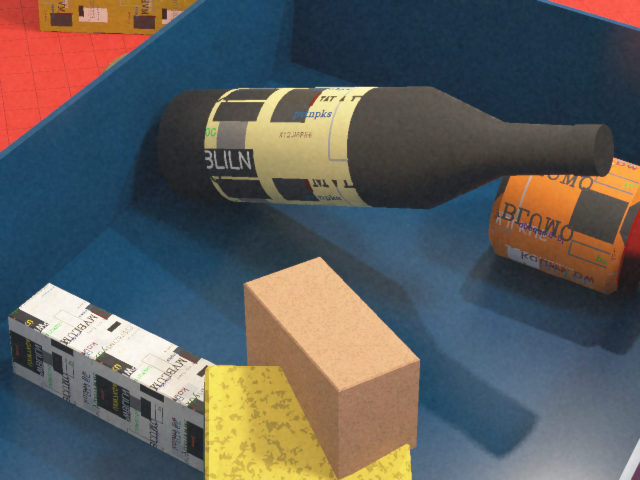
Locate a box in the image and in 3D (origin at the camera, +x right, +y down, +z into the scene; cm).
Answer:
[335,363], at (0.8, 6.1, 70.5)

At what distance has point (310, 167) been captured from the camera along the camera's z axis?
89.6 centimetres

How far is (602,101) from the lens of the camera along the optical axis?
1.034 meters

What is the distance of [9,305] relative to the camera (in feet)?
2.922

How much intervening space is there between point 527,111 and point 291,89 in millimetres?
220

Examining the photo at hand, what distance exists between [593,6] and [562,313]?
1.392ft

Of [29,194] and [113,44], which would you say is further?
[113,44]

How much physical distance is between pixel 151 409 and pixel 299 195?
189 mm

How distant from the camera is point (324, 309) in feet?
2.427

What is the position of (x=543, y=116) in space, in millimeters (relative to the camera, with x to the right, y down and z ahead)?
(166, -91, 1065)

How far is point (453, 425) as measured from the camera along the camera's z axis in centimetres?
84.6

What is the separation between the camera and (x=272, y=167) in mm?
912

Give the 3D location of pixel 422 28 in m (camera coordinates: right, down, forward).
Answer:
(0.077, -0.158, 1.074)

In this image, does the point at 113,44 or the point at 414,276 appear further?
the point at 113,44

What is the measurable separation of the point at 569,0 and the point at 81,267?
55.0cm

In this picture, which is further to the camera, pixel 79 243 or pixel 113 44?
pixel 113 44

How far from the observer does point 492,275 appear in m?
0.957

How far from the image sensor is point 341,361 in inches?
27.82
